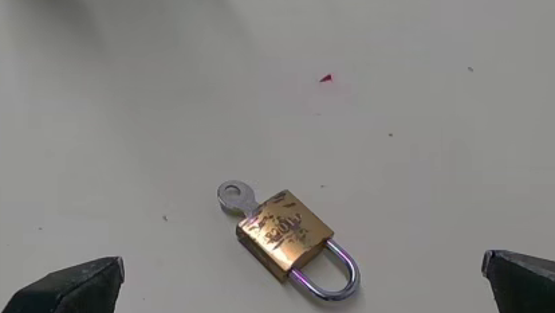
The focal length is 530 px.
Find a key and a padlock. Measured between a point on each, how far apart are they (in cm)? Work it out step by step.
Key: pixel (233, 195), depth ≈ 18.5 cm
Padlock: pixel (286, 231), depth ≈ 17.4 cm
Gap in the image plane ≈ 2.1 cm
Depth gap = 18.5 - 17.4 = 1.1 cm
Distance = √(gap in the image plane² + depth gap²) = √(2.1² + 1.1²) = 2.4 cm
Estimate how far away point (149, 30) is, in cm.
22.3
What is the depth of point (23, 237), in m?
0.168
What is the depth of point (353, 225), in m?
0.186
